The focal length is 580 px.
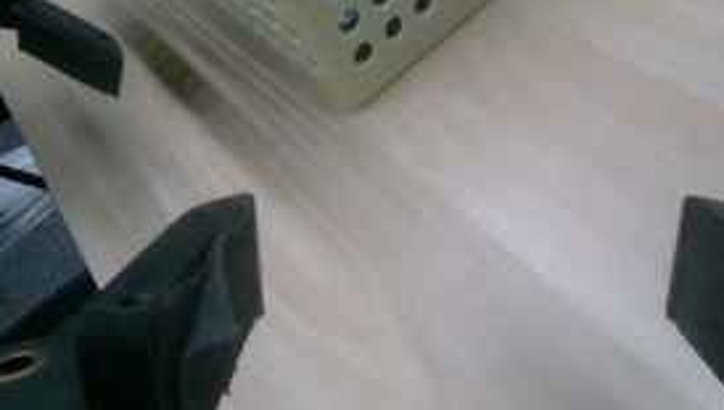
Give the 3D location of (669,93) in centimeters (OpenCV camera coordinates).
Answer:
(10.1, -3.6, 17.9)

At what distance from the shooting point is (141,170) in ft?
0.818

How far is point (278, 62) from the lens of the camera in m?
0.255

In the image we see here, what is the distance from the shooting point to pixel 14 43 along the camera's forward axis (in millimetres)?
348

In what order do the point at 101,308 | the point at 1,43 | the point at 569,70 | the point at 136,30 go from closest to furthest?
1. the point at 101,308
2. the point at 569,70
3. the point at 136,30
4. the point at 1,43

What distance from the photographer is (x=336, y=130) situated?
0.729ft

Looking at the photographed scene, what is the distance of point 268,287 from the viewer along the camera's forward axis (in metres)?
0.196

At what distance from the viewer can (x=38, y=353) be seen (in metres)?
0.067

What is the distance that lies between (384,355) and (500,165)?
72 mm

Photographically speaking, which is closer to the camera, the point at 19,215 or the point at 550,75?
the point at 550,75

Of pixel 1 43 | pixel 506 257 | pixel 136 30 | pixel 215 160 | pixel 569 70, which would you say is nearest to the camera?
pixel 506 257

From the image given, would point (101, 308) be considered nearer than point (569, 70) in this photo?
Yes

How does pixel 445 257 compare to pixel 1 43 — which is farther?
pixel 1 43

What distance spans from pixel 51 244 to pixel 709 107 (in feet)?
4.363

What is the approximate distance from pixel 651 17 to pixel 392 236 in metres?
0.124

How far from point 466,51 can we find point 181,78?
136mm

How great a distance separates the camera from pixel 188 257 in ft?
0.252

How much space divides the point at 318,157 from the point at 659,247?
0.122 m

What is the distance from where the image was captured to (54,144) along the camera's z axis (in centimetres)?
28.0

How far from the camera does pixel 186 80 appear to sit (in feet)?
0.893

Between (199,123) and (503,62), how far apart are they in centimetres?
13.1

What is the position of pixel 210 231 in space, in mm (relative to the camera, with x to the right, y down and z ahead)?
(-22, 4, 86)

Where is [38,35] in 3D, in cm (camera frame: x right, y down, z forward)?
(-11.9, -6.3, 22.1)
